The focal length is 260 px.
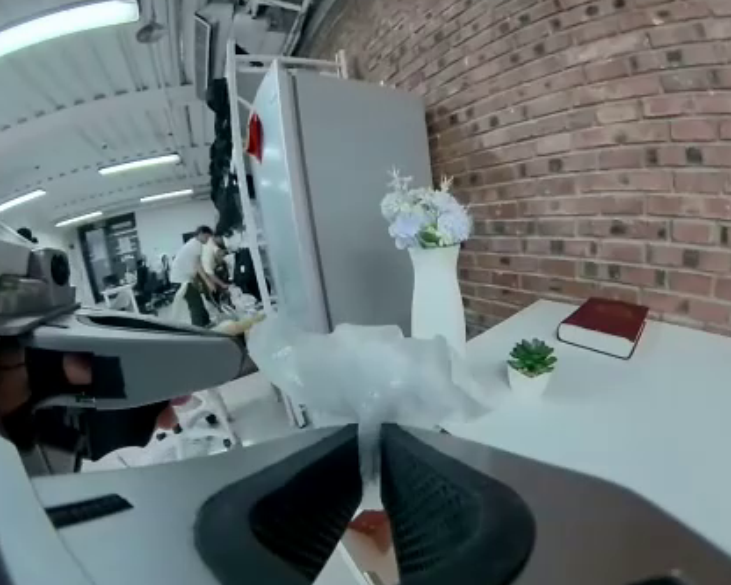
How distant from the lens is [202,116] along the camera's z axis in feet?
9.965

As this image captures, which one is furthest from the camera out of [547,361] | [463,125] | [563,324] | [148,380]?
[463,125]

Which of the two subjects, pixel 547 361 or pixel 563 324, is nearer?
pixel 547 361

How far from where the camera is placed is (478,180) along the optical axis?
852 mm

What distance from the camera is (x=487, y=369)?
45.7cm

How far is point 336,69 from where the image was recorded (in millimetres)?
1223

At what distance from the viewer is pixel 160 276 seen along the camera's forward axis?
12.537 feet

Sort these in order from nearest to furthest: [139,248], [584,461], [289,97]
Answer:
1. [584,461]
2. [289,97]
3. [139,248]

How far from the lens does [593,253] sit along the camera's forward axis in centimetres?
58.9

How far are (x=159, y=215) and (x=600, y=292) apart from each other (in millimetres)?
5247

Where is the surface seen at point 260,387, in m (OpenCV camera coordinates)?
(-0.733, 0.662, 1.733)

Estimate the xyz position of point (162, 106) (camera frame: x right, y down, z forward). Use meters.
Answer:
(-2.394, -2.188, 2.307)

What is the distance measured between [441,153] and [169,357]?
43.22 inches

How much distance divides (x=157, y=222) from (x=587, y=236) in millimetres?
5180

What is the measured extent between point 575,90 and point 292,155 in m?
0.796

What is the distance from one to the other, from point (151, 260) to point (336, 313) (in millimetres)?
4539

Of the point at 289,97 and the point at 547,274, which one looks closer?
the point at 289,97

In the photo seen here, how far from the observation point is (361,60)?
1.186 metres

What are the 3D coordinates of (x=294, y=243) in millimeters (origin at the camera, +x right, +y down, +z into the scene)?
(-207, -143, 753)

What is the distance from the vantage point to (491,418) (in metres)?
0.337

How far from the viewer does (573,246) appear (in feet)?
2.080

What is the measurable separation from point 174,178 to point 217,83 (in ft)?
12.563

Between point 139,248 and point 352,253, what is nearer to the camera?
point 352,253
